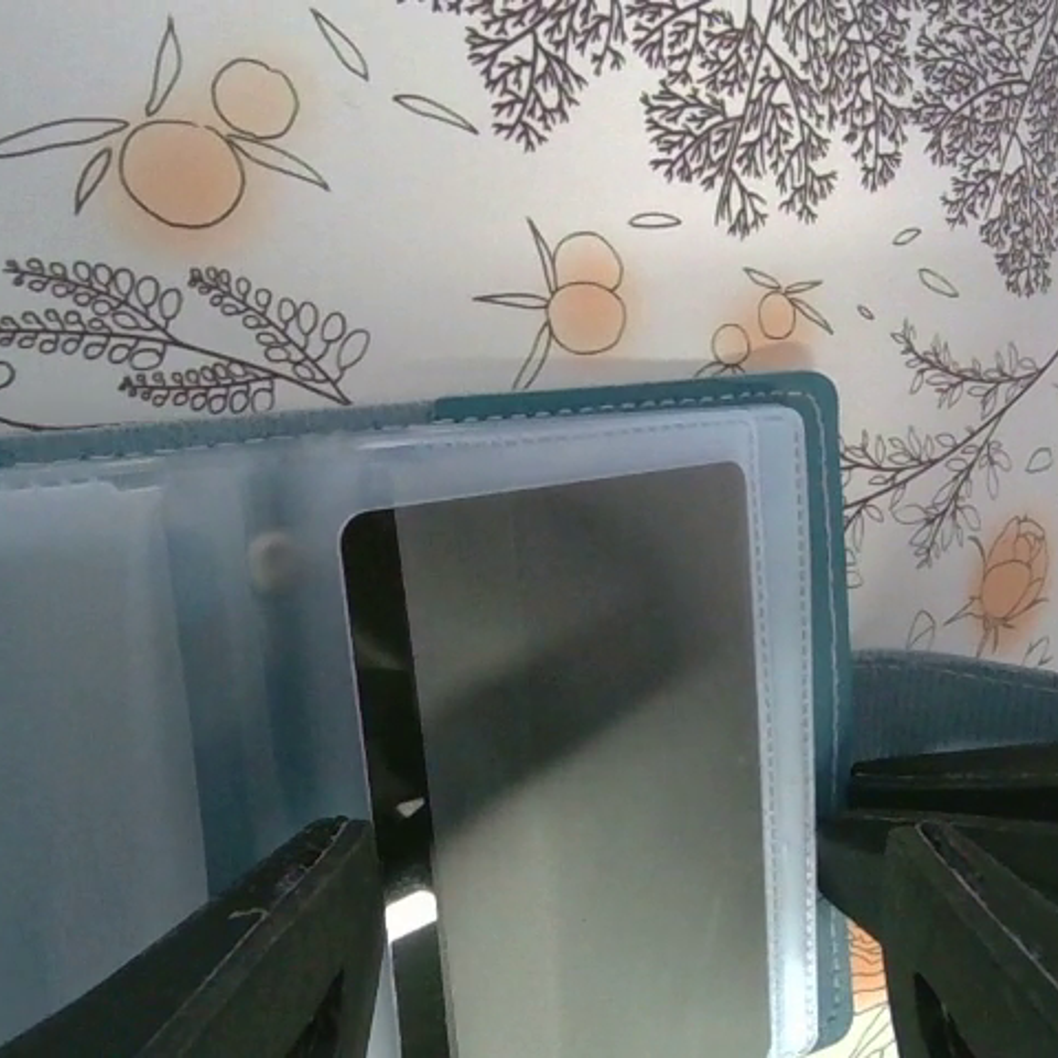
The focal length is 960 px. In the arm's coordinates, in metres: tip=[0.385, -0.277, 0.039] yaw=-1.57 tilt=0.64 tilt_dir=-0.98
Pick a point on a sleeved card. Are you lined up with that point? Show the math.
Sleeved card: pixel (596, 706)
Spot straight below the gripper: (553, 810)
Gap right in the picture ≈ 0.006 m
Gap up in the picture ≈ 0.012 m
Picture right, in the arm's axes = (cos(yaw), sin(yaw)) = (cos(-1.57), sin(-1.57)) = (0.001, -1.000)
Picture up, in the arm's axes = (-sin(yaw), cos(yaw)) = (1.000, 0.001)
Move = gap right × picture right + gap up × picture up = 0.006 × (0.001, -1.000) + 0.012 × (1.000, 0.001) = (0.012, -0.006) m
Target = tip + move = (0.385, -0.277) + (0.012, -0.006) = (0.397, -0.283) m
Length of the move = √(0.012² + (-0.006)²) = 0.013 m
Lined up (within 0.02 m)? 0.013 < 0.02, so yes
